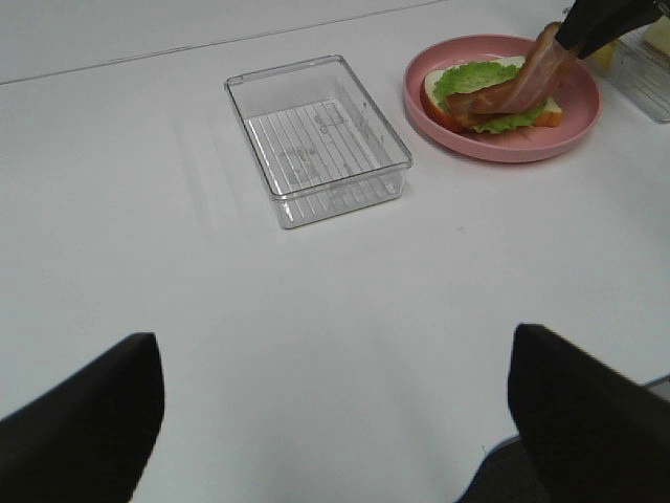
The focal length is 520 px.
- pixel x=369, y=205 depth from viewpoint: 48.9 cm.
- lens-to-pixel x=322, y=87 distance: 58.8 cm.
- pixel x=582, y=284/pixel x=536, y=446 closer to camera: Pixel x=536, y=446.
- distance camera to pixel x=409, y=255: 45.2 cm.
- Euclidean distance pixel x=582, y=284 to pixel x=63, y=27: 71.2 cm.
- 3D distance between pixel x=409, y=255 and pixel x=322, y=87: 24.2 cm.
